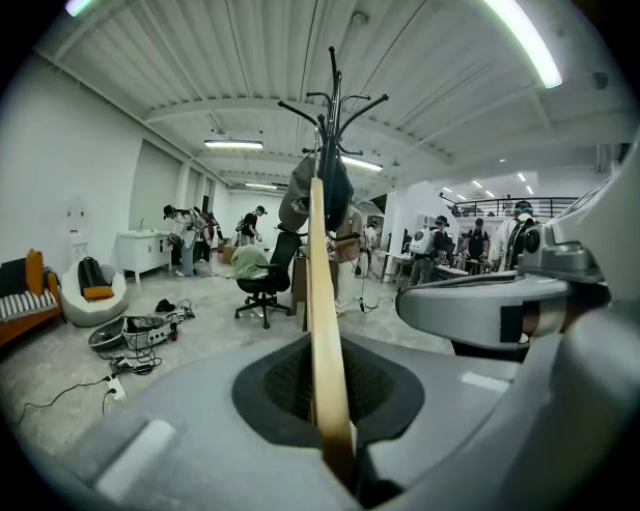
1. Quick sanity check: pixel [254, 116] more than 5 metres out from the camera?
nope
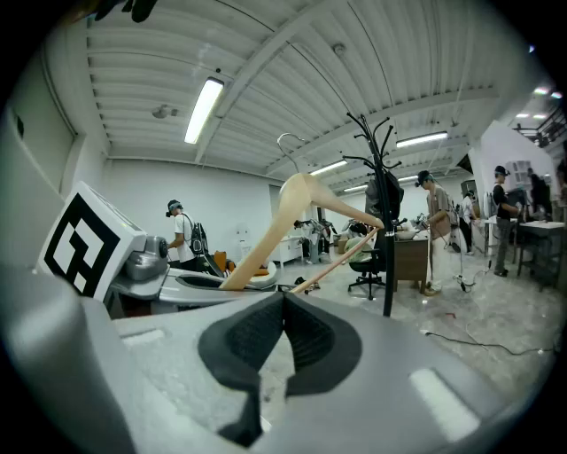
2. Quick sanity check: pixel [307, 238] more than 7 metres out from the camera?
nope
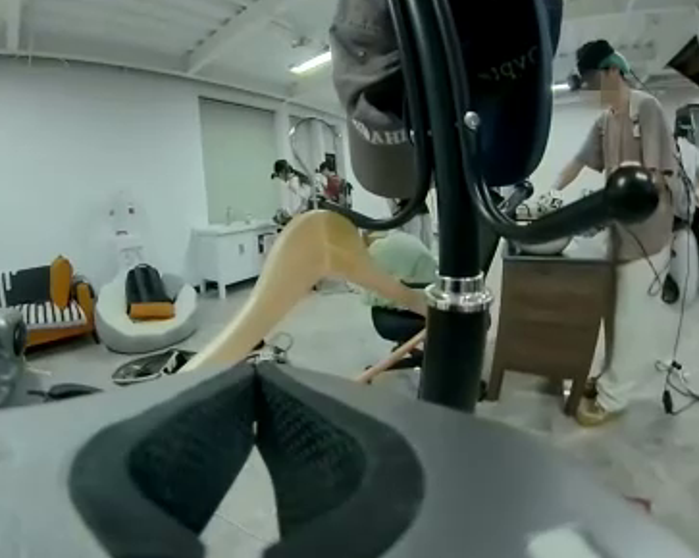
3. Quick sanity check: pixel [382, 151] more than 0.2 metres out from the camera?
yep
